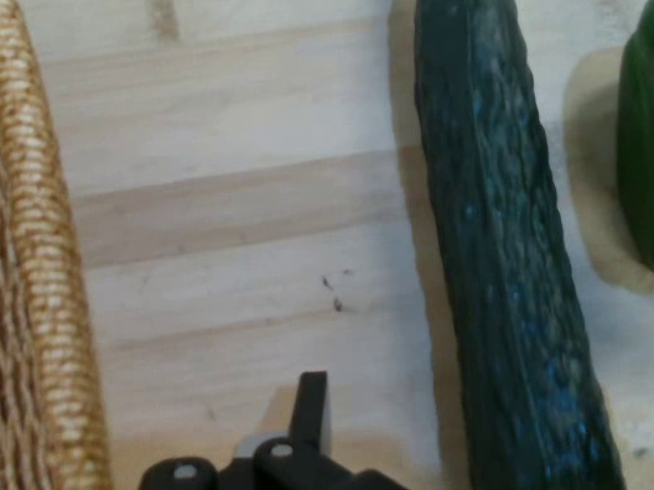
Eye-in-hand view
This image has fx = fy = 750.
Work out how far the bamboo cutting board at (240, 215) is from the wicker basket at (4, 276).

7 centimetres

If I drew a straight line from the long dark cucumber at (501, 238) to the point at (507, 90), how long would it be?

4 centimetres

Distance of the long dark cucumber at (501, 238) from the lens?

20 centimetres

The bamboo cutting board at (240, 215) is how far from the camera?

23 centimetres

What is the distance between the camera and the wicker basket at (4, 276)?

22 centimetres

